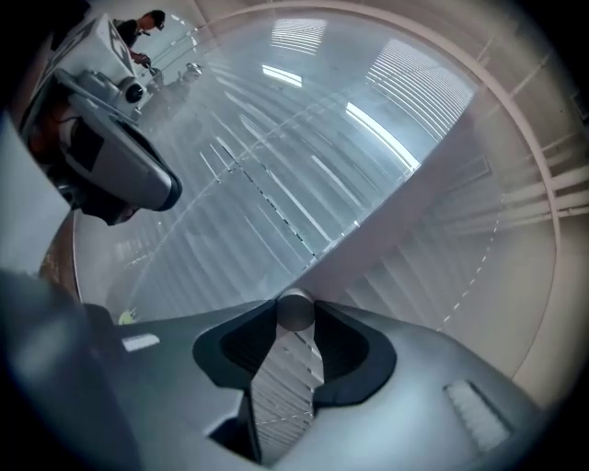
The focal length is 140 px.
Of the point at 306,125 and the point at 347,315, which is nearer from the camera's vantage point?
the point at 347,315

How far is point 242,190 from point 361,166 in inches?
5.79

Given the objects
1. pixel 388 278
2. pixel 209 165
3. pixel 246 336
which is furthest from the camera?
pixel 209 165

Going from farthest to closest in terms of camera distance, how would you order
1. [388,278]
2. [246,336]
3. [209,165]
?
[209,165] > [388,278] > [246,336]

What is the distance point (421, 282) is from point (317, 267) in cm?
13.0

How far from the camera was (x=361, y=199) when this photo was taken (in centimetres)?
14.2

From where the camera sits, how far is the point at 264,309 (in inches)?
3.09

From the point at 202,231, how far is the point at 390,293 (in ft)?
0.79

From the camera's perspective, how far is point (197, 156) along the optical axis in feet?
0.59

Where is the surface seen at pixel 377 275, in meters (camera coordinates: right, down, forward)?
(0.084, 0.044, 0.127)

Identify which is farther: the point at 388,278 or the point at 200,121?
the point at 200,121

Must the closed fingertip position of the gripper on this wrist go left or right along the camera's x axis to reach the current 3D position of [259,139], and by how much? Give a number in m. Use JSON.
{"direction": "left", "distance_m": 0.042}

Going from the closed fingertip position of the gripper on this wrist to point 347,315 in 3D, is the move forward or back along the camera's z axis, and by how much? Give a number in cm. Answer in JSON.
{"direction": "back", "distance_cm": 4.0}

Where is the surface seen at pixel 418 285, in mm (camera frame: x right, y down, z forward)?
(139, 60, 121)

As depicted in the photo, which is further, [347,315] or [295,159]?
[295,159]

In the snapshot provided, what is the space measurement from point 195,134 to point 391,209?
32.0cm

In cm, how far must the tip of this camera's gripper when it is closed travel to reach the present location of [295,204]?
9.6

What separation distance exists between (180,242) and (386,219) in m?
0.26

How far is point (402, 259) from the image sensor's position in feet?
0.42

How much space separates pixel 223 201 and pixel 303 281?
0.14m

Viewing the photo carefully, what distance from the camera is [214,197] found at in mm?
168

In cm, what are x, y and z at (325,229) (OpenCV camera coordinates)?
(3.1, -0.3, 14.5)

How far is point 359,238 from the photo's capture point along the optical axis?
10.9 centimetres

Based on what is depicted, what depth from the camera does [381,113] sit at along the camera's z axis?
14.6 cm

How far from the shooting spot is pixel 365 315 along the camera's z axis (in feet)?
0.21

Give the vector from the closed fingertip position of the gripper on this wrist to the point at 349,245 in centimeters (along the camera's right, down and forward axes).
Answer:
(5.1, -4.3, 0.3)

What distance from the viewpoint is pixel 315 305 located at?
0.10 meters
